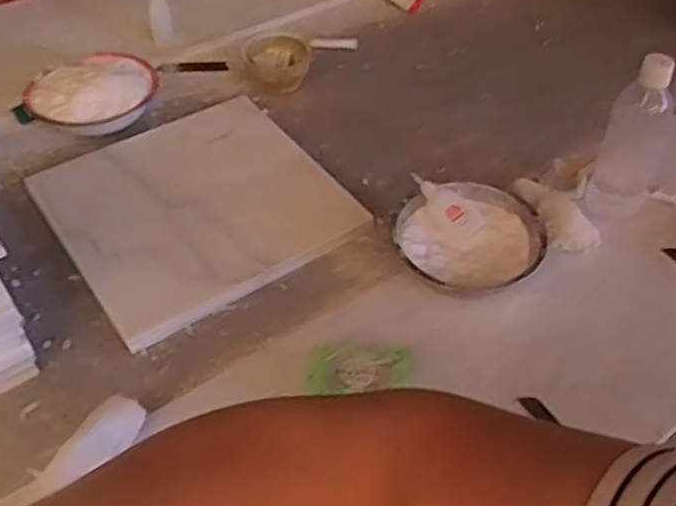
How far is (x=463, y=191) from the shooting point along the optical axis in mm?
824

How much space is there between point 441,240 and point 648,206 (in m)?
0.275

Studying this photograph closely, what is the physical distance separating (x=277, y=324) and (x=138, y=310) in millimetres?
146

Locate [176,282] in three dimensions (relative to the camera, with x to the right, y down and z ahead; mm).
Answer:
(-172, 31, 792)

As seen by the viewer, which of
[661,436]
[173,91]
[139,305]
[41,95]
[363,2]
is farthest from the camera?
[363,2]

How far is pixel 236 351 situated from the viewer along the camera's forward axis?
740 mm

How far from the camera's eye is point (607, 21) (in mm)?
1219

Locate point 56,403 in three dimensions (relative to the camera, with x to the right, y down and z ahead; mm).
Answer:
(-265, 142, 710)

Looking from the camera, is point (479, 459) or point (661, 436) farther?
point (661, 436)

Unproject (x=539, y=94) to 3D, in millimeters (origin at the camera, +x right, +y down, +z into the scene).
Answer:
(373, -293, 1319)

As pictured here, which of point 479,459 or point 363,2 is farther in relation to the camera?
point 363,2

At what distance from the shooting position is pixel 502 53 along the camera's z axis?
1279mm

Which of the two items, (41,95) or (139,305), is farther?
(41,95)

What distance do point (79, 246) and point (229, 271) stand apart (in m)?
0.173

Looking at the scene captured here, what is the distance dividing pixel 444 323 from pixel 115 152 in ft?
1.560

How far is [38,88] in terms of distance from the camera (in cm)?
97.3

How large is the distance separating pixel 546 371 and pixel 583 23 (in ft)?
2.601

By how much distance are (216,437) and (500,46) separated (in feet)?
3.729

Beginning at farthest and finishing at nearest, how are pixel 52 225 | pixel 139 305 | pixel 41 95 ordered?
pixel 41 95 > pixel 52 225 > pixel 139 305

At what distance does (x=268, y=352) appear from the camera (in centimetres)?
73.7

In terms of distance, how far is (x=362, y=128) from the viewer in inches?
41.30

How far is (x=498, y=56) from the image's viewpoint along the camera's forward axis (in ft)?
4.219

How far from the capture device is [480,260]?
2.572 feet
